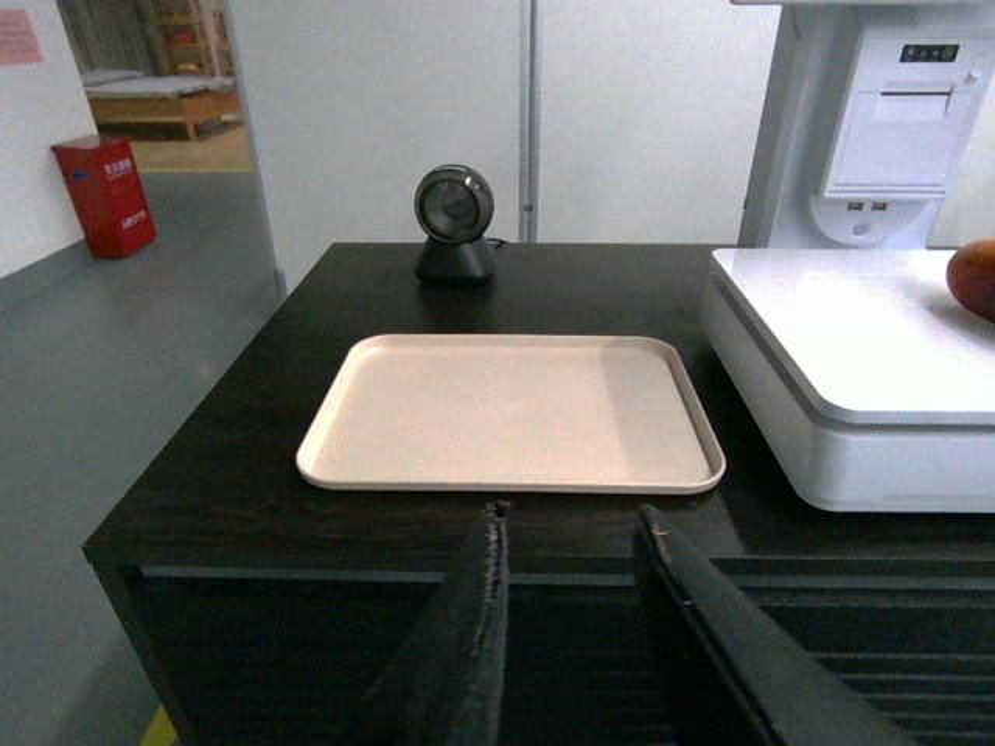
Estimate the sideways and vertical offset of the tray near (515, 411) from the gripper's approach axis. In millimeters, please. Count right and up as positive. [-5, -208]
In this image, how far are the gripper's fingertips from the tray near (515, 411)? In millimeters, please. 414
